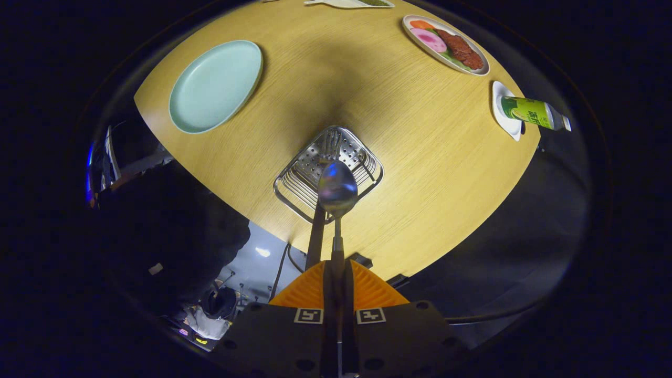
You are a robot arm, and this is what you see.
Compute the depth of the surface at x=469, y=275 in camera coordinates. Answer in a sentence.
The image puts the surface at x=469, y=275 at a depth of 15.0 inches.
Is distance camera to the wooden table @ x=409, y=157 smaller than 22 inches? (yes/no)
Yes
What is the distance between the wooden table @ x=409, y=157 and the surface at x=457, y=93, measured point to point? Answer in a sentence.
The actual distance between the wooden table @ x=409, y=157 and the surface at x=457, y=93 is close to 7.1 inches.
Give an estimate of the distance between the surface at x=382, y=286 and the surface at x=469, y=275. Answer in a sentence.
Measured point to point, the surface at x=382, y=286 and the surface at x=469, y=275 are 21.1 inches apart.
